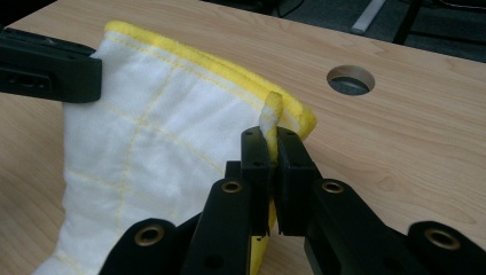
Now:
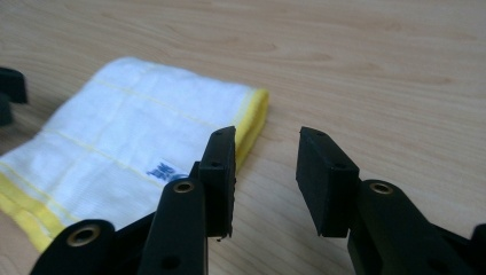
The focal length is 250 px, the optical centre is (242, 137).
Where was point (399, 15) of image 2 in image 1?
[394, 163]
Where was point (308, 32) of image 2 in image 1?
hidden
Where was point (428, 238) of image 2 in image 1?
on the gripper
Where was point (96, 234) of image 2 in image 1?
on the gripper
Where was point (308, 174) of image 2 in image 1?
on the gripper
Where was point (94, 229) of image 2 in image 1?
on the gripper
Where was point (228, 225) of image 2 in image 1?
on the gripper
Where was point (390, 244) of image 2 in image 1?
on the gripper
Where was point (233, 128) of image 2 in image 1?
on the gripper
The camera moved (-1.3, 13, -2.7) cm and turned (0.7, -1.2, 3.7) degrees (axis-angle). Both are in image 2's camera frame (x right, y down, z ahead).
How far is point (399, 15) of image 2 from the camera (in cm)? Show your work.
Same point in image 1: (394, 163)
Lens distortion: small
Without the rotation = (394, 163) rotated by (-0.7, 1.2, -3.7) degrees = (403, 156)
Shift in y = 156 - 15 = 141 px
Pixels from centre = 156 - 137 = 19 px
Depth = (focal length · move down - pixels from centre · move ahead) / shift = (250 · 13 - 19 · (-2.7)) / 141 = (3250 - (-51.3)) / 141 = 3301.3 / 141 = 23.4 cm
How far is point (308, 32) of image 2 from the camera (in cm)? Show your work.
Same point in image 1: hidden, so can't triangulate
Estimated depth ≈ 23.5 cm
